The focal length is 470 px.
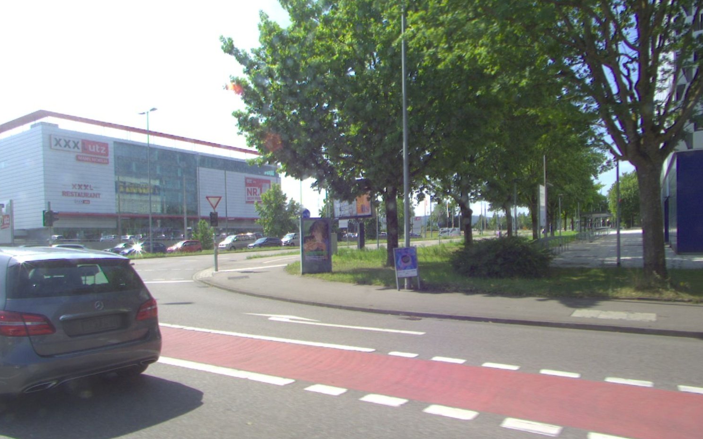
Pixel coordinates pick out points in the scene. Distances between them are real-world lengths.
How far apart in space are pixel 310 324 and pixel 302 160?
46.0ft

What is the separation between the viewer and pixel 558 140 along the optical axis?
13776mm

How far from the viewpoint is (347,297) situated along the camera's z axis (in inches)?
521

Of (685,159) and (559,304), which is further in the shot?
(685,159)

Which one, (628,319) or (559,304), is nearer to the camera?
(628,319)

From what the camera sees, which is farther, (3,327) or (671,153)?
(671,153)

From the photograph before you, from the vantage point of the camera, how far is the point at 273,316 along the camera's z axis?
10572 millimetres

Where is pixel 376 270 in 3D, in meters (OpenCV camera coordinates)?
(1.13, 2.19, 20.57)

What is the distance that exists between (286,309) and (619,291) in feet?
27.2

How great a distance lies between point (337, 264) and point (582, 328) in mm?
17577

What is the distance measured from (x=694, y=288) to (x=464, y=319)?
19.5ft

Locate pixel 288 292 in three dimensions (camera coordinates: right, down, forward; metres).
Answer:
(-1.99, 2.22, 14.61)

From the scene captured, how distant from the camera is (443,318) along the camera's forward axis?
10.1 metres

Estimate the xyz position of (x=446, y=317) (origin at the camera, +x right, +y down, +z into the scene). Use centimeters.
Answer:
(209, 206, 1011)

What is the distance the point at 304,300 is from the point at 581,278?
9046mm

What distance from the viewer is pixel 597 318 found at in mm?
9278

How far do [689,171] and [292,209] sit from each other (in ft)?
205

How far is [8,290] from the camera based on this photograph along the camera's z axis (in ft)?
13.8

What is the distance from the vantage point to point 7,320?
158 inches

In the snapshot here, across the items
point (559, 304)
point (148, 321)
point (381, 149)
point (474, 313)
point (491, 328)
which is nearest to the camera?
point (148, 321)

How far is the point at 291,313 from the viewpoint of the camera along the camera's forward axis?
10977 millimetres

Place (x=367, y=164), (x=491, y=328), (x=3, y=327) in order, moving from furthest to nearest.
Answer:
(x=367, y=164)
(x=491, y=328)
(x=3, y=327)

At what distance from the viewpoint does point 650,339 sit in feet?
25.5
